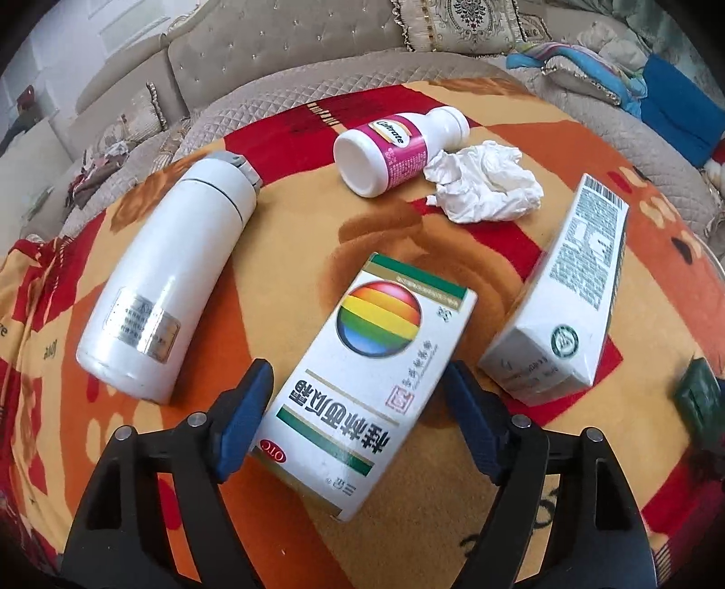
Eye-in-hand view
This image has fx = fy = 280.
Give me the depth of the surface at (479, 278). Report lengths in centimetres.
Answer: Looks like 14.2cm.
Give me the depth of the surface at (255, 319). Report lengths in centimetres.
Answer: Looks like 15.1cm.
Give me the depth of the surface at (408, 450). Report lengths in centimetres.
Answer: Looks like 10.5cm.
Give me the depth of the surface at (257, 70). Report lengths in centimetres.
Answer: Looks like 90.7cm.
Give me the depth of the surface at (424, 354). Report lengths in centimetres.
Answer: Looks like 9.8cm.
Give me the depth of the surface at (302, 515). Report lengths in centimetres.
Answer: Looks like 9.4cm.
